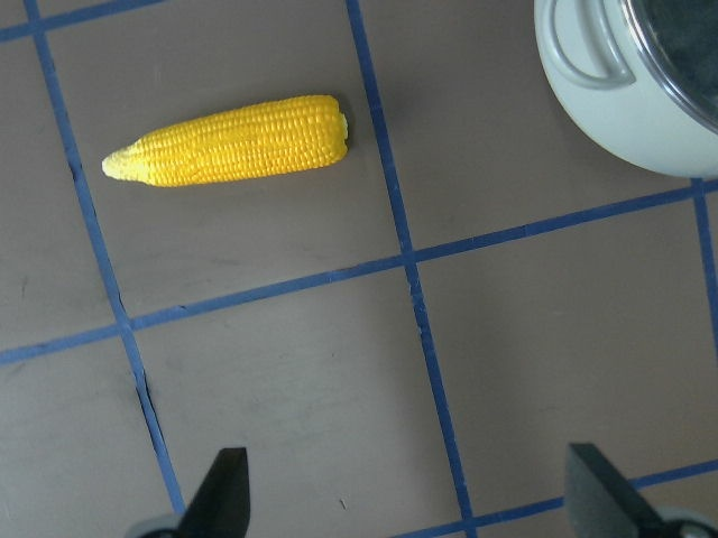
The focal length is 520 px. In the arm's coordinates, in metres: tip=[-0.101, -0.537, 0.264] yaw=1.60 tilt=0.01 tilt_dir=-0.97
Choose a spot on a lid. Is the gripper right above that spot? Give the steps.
Lid: pixel (681, 75)
Spot straight below the gripper: (379, 305)
Offset right in the picture ≈ 0.158 m
Offset up in the picture ≈ 0.146 m
Picture right, in the arm's axes = (cos(yaw), sin(yaw)) = (cos(1.60), sin(1.60)) = (-0.029, 1.000)
Picture up, in the arm's axes = (-sin(yaw), cos(yaw)) = (-1.000, -0.029)
Move = offset right * picture right + offset up * picture up = 0.158 * (-0.029, 1.000) + 0.146 * (-1.000, -0.029) = (-0.151, 0.154) m
New position = tip + move = (-0.101, -0.537) + (-0.151, 0.154) = (-0.252, -0.383) m
Length of the move = sqrt((-0.151)^2 + 0.154^2) = 0.216 m
Lined up (within 0.02 m)? 0.216 >= 0.02, so no
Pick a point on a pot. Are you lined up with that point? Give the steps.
Pot: pixel (632, 64)
Spot straight below the gripper: (379, 305)
Offset right in the picture ≈ 0.133 m
Offset up in the picture ≈ 0.153 m
Picture right, in the arm's axes = (cos(yaw), sin(yaw)) = (cos(1.60), sin(1.60)) = (-0.029, 1.000)
Picture up, in the arm's axes = (-sin(yaw), cos(yaw)) = (-1.000, -0.029)
Move = offset right * picture right + offset up * picture up = 0.133 * (-0.029, 1.000) + 0.153 * (-1.000, -0.029) = (-0.157, 0.129) m
New position = tip + move = (-0.101, -0.537) + (-0.157, 0.129) = (-0.258, -0.408) m
Length of the move = sqrt((-0.157)^2 + 0.129^2) = 0.203 m
Lined up (within 0.02 m)? 0.203 >= 0.02, so no
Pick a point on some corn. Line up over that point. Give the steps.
Corn: pixel (297, 133)
Spot straight below the gripper: (379, 305)
Offset right in the picture ≈ -0.057 m
Offset up in the picture ≈ 0.132 m
Picture right, in the arm's axes = (cos(yaw), sin(yaw)) = (cos(1.60), sin(1.60)) = (-0.029, 1.000)
Picture up, in the arm's axes = (-sin(yaw), cos(yaw)) = (-1.000, -0.029)
Move = offset right * picture right + offset up * picture up = -0.057 * (-0.029, 1.000) + 0.132 * (-1.000, -0.029) = (-0.130, -0.061) m
New position = tip + move = (-0.101, -0.537) + (-0.130, -0.061) = (-0.231, -0.598) m
Length of the move = sqrt((-0.130)^2 + (-0.061)^2) = 0.144 m
Lined up before the move (within 0.02 m)? 0.144 >= 0.02, so no
